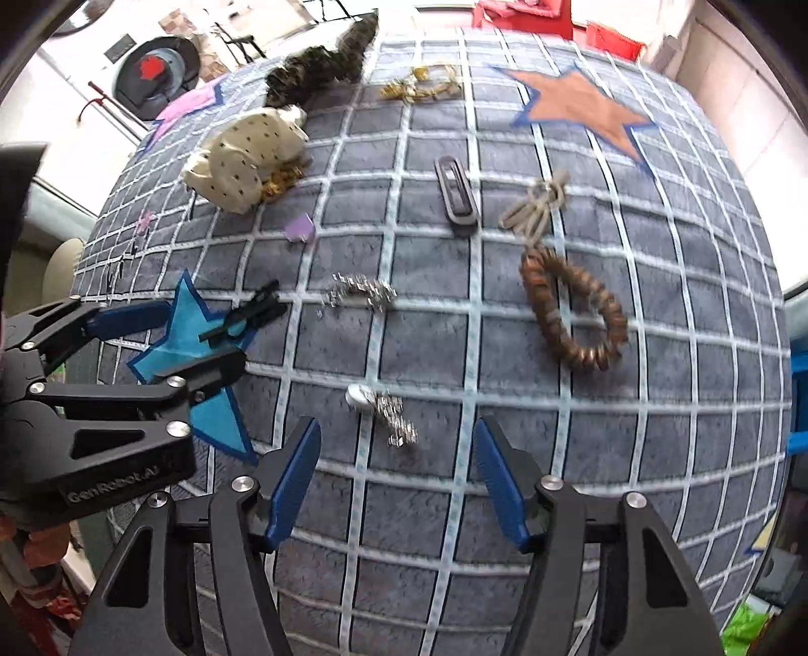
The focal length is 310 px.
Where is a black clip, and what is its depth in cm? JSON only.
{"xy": [262, 308], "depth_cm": 15.4}
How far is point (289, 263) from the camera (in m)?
0.157
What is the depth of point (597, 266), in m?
0.128
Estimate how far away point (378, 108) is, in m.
0.177
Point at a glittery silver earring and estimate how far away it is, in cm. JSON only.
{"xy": [360, 397], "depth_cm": 12.9}
